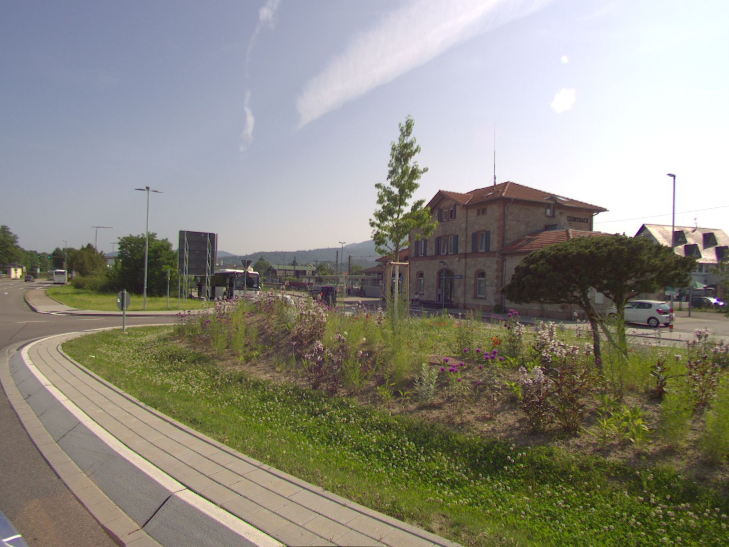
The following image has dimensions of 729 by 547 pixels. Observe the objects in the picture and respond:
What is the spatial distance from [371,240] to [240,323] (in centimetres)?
575

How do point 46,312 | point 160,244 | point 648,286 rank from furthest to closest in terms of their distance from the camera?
1. point 160,244
2. point 46,312
3. point 648,286

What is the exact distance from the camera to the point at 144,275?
46.2m

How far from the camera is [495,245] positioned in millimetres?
35886

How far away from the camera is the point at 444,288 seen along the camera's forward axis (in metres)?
41.9

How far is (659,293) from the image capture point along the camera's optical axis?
23.5ft

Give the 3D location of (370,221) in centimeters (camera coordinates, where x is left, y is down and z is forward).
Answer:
(-17, -170, 1527)

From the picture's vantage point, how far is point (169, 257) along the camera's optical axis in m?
47.9

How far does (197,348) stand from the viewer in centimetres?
944

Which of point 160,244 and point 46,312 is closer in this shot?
point 46,312

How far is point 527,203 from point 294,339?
31.0m

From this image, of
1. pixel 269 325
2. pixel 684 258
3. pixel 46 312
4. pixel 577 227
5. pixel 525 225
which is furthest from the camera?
pixel 577 227

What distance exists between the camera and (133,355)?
1040 cm

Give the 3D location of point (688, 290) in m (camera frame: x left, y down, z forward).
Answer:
(-5.23, 0.27, 7.73)

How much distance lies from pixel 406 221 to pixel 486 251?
2312 cm

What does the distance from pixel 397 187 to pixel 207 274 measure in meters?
27.5

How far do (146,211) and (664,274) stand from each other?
98.1 ft

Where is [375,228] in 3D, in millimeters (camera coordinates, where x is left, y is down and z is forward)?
(-366, -1472, 15264)

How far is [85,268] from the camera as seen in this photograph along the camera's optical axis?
67534 mm

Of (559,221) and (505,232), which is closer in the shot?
(505,232)

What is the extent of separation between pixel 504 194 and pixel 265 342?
30.3m

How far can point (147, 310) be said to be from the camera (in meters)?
31.6
